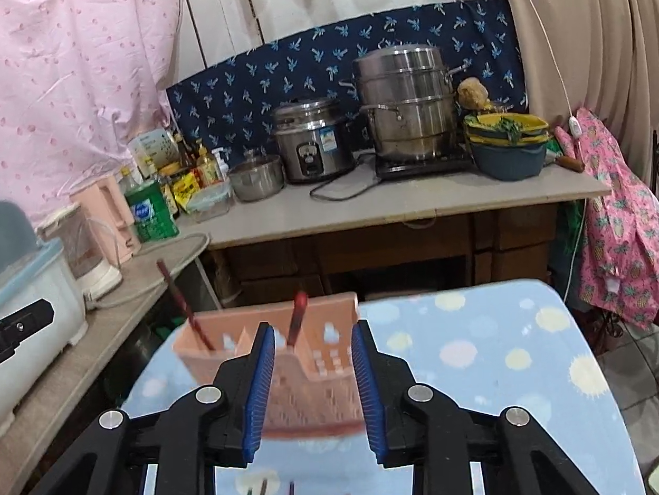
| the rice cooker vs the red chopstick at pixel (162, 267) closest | the red chopstick |
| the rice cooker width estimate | 8.7 inches |
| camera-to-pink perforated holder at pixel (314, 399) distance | 11.6 inches |
